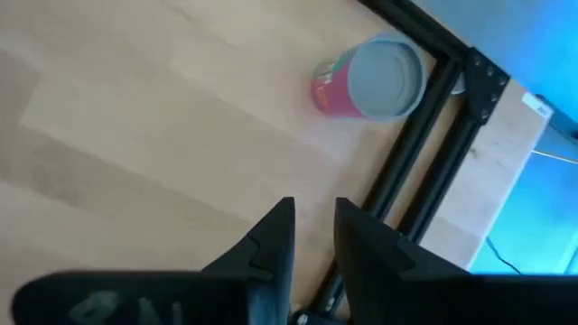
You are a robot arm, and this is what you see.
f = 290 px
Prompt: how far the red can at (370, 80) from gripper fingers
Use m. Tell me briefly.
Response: From the fingertips, the distance to the red can at (370, 80) comes to 0.142 metres.

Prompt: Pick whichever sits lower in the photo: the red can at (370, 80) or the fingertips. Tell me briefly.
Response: In the photo, the fingertips appear lower than the red can at (370, 80).

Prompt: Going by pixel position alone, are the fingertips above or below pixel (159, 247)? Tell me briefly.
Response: In the photo, the fingertips are above pixel (159, 247).

